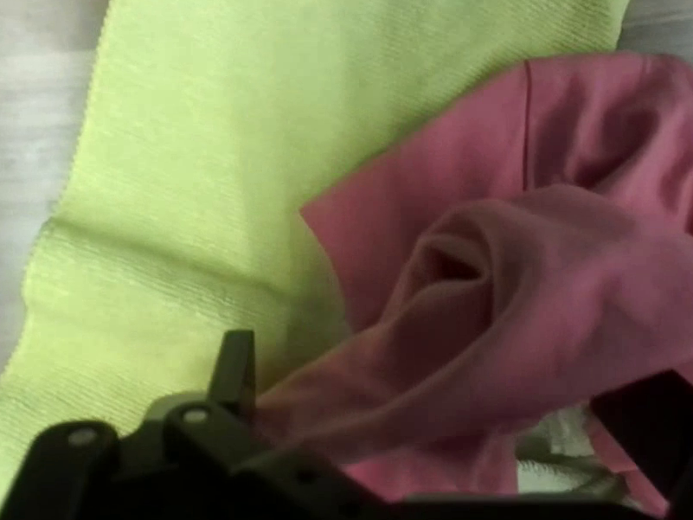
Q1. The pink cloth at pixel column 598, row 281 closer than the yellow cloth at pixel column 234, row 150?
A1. yes

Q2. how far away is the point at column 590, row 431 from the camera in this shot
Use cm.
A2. The depth of the point at column 590, row 431 is 22 cm.

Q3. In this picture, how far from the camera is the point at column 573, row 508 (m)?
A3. In camera coordinates, the point at column 573, row 508 has a depth of 0.10 m.

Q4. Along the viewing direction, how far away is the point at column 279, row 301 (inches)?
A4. The distance between the lens and the point at column 279, row 301 is 8 in.

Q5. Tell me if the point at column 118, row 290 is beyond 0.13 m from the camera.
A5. yes

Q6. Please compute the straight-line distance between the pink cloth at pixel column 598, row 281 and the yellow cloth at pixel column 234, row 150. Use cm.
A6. Going straight from the pink cloth at pixel column 598, row 281 to the yellow cloth at pixel column 234, row 150 covers 12 cm.

